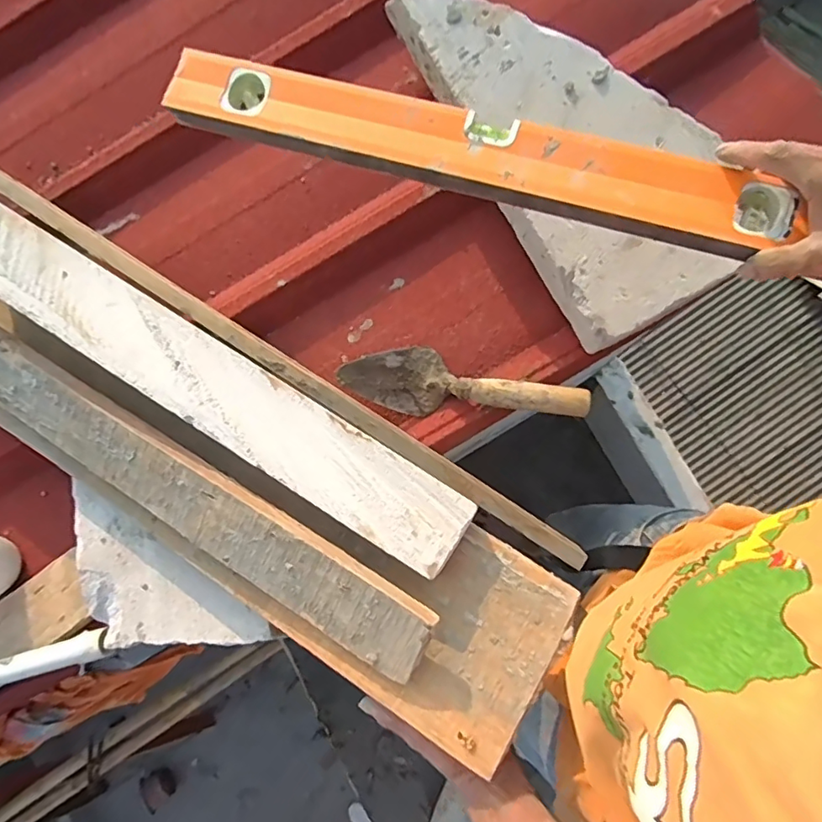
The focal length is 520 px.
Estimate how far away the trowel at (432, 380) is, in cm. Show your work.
Edges: (346, 388), (590, 392)
Physical span ≈ 27.2 cm
Span in pixels = sqrt((590 - 346)^2 + (392 - 388)^2) = 244 px
Depth = focal length * physical span / span in pixels = 520 * 27.2 / 244 = 58.0 cm
